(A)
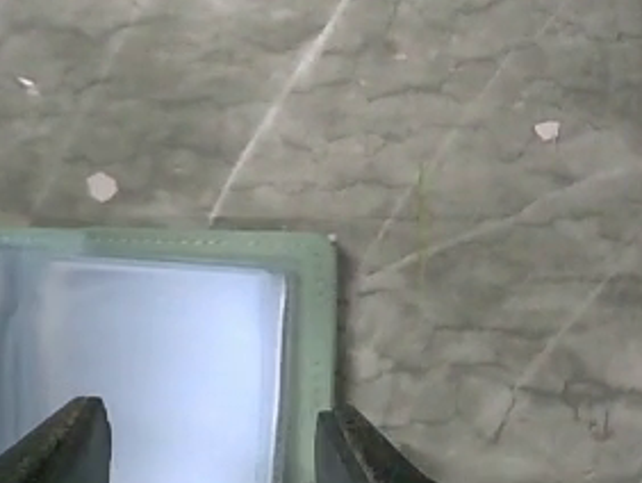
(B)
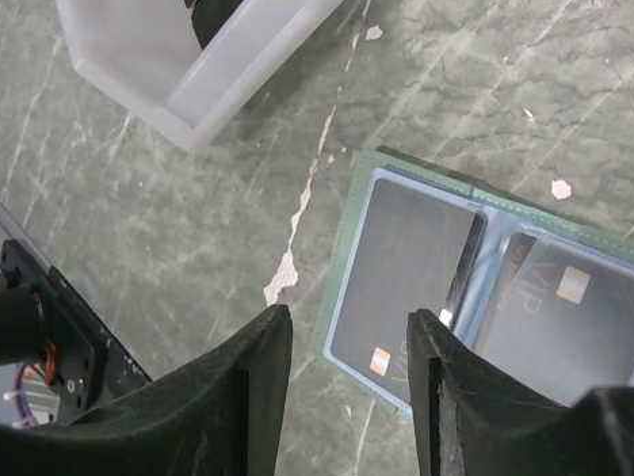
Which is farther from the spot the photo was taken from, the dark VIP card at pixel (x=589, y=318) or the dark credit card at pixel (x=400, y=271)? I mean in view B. The dark credit card is further.
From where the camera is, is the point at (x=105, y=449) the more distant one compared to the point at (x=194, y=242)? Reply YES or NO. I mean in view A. NO
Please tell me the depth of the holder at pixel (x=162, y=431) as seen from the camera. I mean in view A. About 20.2 cm.
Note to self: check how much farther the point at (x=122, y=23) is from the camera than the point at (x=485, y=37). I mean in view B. I'd say 7.9 cm.
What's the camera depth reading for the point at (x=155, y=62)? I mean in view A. The camera is 20.0 cm from the point at (x=155, y=62).
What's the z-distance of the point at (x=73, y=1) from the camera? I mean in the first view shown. Its depth is about 20.4 cm.
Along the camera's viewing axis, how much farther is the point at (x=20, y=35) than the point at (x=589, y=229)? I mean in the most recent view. The point at (x=20, y=35) is 34.4 cm farther back.
